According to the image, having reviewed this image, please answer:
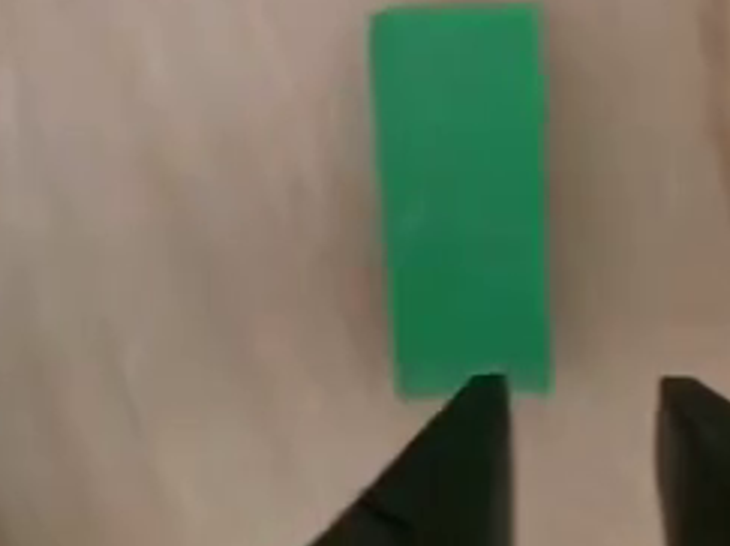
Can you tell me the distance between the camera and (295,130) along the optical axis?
11.7cm

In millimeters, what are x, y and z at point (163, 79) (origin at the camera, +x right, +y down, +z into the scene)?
(-23, -23, 118)

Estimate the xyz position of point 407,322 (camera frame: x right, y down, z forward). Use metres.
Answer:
(0.005, 0.006, 0.117)

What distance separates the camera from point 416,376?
0.118 metres

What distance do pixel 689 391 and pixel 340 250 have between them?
4.5cm

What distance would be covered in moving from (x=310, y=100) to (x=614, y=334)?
4.6 cm

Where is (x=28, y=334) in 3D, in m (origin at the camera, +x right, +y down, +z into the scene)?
(-0.041, 0.008, 0.128)

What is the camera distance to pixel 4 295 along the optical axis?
127mm

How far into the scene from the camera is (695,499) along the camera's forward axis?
3.41 inches

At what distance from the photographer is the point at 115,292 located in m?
0.125

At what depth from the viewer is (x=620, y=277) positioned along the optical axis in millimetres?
115

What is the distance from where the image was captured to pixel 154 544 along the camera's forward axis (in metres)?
0.133

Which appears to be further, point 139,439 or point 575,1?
point 139,439

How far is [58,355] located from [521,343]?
0.058 metres

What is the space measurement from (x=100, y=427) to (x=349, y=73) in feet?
0.182

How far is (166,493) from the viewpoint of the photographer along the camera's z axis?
13.1cm

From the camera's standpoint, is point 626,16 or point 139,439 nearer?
point 626,16

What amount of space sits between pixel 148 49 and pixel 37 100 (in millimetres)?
15

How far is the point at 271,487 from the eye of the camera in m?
0.128
